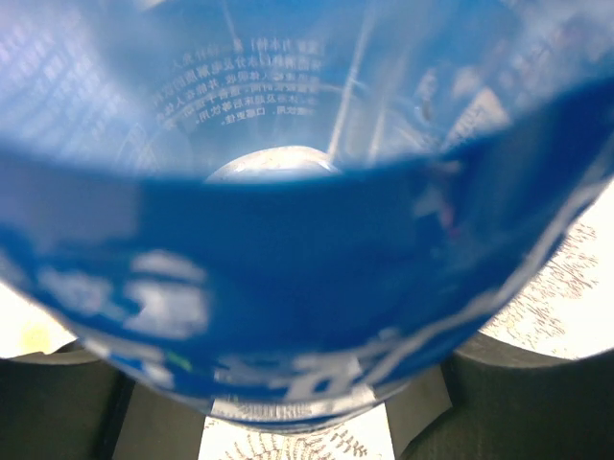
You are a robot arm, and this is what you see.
please estimate depth for point (x=355, y=433)
a: 3.2 inches
b: 5.2 inches
c: 8.7 inches
c: 8.7 inches
camera to point (x=563, y=275) distance pls
a: 3.9 inches
b: 17.6 inches
c: 37.3 inches
d: 8.3 inches
d: 8.3 inches
Is the separation between point (x=514, y=303) and the camera under 4 inches?
a: Yes
b: No
b: No
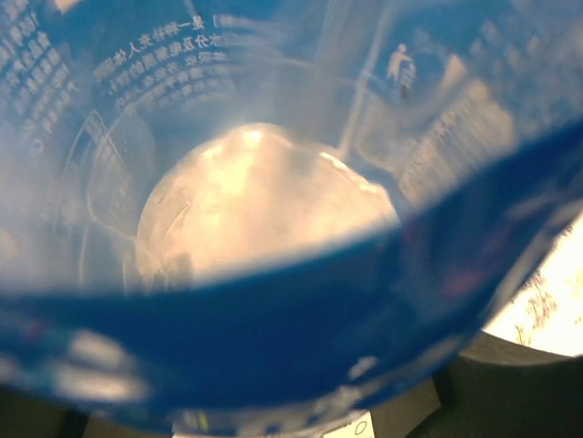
please estimate depth for point (x=450, y=90)
a: 14.8 inches
b: 28.5 inches
c: 7.7 inches
a: 14.8 inches
camera to point (x=511, y=125) distance pls
a: 29.2 inches
b: 14.4 inches
b: 14.4 inches
Is the separation between point (x=580, y=97) and the camera under 26 inches?
a: Yes
b: No
a: Yes
